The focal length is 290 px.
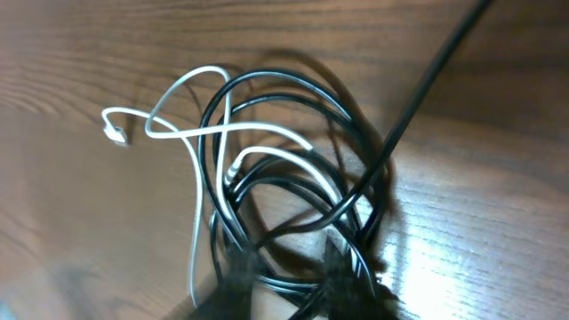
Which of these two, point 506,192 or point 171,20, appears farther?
point 171,20

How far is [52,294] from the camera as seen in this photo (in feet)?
1.462

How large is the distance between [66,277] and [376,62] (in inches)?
19.18

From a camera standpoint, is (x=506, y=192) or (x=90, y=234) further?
(x=90, y=234)

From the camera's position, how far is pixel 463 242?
12.6 cm

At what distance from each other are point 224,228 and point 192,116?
0.082m

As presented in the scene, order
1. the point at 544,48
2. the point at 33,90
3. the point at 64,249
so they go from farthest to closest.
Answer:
1. the point at 64,249
2. the point at 33,90
3. the point at 544,48

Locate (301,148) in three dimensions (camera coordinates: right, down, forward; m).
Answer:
(0.011, -0.006, 0.161)

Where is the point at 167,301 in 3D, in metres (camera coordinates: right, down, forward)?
(-0.106, 0.133, 0.266)

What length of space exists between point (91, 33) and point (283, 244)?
0.257m

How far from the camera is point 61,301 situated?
16.84 inches

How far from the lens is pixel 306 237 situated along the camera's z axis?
0.169m

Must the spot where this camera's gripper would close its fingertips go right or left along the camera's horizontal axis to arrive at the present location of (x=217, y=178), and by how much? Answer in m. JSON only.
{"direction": "left", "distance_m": 0.041}

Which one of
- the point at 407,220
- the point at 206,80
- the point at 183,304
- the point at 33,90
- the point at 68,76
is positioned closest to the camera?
the point at 407,220

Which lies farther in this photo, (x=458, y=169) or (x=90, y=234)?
(x=90, y=234)

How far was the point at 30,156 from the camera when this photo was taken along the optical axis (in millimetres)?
398

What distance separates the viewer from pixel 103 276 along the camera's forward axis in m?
0.333

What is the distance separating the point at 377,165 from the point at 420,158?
19mm

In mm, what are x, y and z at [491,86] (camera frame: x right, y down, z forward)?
(82, -28, 112)

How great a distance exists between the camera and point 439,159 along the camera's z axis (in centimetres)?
12.5

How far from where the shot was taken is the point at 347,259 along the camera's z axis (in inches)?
6.02

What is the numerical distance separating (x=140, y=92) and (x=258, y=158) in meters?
0.127

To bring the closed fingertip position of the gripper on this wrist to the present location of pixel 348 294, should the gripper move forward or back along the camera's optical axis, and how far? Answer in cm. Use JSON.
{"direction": "back", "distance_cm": 3.3}

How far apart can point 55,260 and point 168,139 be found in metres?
0.345

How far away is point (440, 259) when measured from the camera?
0.132m

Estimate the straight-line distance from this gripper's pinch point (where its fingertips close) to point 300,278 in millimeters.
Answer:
87

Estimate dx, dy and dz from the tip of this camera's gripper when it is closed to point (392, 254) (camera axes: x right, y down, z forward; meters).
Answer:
(0.056, 0.013, 0.049)
